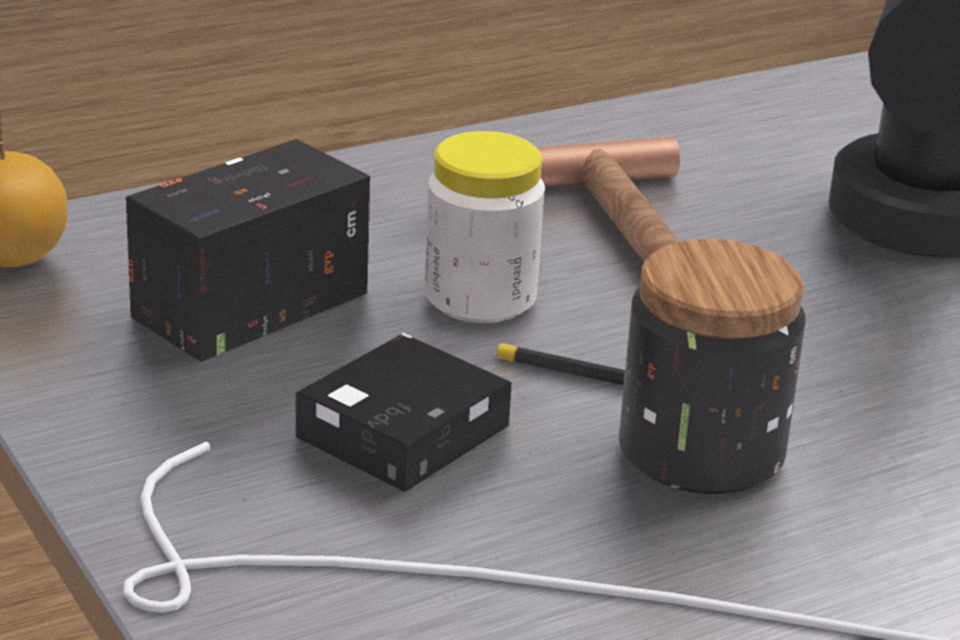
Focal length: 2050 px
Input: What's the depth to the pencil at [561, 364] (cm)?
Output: 111.4 centimeters
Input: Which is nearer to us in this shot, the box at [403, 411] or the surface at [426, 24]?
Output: the box at [403, 411]
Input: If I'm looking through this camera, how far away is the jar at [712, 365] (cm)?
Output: 97.9 centimeters
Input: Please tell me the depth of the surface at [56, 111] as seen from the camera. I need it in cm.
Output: 312.8 centimeters
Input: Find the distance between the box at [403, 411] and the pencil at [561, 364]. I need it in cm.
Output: 12.5 centimeters
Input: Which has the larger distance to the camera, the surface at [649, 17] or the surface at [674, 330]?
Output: the surface at [649, 17]
